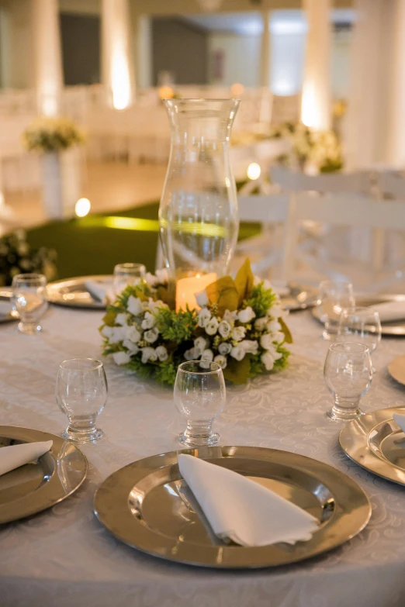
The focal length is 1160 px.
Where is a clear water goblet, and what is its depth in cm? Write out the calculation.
Position in the image: (199, 401)
Edges: (199, 361), (199, 446)
Size in pixels = 446 - 361 = 85 px
Real size ≈ 11.8 cm
Depth = focal length × real size / size in pixels = 1160 × 11.8 / 85 = 161.0 cm
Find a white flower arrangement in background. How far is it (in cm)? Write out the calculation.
Position in the image: (198, 332)
Edges: (100, 330), (286, 327)
Size in pixels = √((286 - 100)² + (330 - 327)²) = 186 px
Real size ≈ 30.0 cm
Depth = focal length × real size / size in pixels = 1160 × 30.0 / 186 = 187.1 cm
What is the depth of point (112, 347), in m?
1.945
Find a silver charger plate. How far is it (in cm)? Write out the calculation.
Position in the image: (189, 535)
Edges: (94, 509), (368, 505)
Size in pixels = √((368 - 94)² + (509 - 505)²) = 274 px
Real size ≈ 34.6 cm
Depth = focal length × real size / size in pixels = 1160 × 34.6 / 274 = 146.5 cm
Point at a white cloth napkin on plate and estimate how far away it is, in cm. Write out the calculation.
Position in the image: (244, 506)
Edges: (179, 469), (308, 539)
Size in pixels = √((308 - 179)² + (539 - 469)²) = 147 px
Real size ≈ 18.1 cm
Depth = focal length × real size / size in pixels = 1160 × 18.1 / 147 = 142.8 cm
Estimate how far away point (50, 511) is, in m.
1.452
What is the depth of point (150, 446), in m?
1.638
